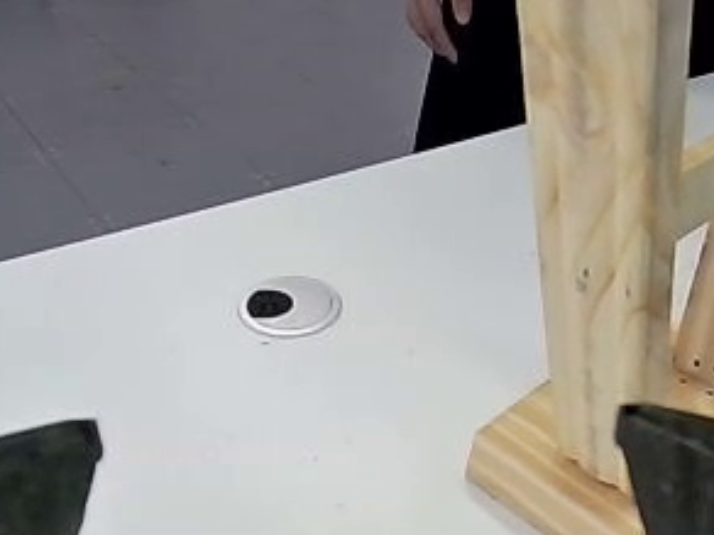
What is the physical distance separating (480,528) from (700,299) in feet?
0.43

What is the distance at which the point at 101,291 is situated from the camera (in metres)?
0.42

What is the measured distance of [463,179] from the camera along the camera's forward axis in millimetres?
554

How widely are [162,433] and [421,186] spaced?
11.19 inches

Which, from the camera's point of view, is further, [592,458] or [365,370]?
[365,370]

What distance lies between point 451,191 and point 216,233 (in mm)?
169

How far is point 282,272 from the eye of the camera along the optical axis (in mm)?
446

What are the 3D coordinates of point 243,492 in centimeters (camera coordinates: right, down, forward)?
(-4.9, 9.6, 30.5)

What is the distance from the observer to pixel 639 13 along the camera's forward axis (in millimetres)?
191

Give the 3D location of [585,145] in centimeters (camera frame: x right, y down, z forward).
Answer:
(6.2, -3.2, 21.5)

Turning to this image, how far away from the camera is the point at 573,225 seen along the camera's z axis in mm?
230

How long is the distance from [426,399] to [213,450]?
10.7 cm

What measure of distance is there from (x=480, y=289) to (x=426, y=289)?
3.2cm

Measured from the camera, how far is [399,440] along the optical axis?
33.6 centimetres

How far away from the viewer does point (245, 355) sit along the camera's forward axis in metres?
0.38

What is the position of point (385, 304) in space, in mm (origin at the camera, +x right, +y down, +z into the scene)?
(16, 21, 426)

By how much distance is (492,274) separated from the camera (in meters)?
0.46

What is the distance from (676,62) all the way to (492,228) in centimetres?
30.2

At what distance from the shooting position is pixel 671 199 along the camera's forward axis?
0.22 metres
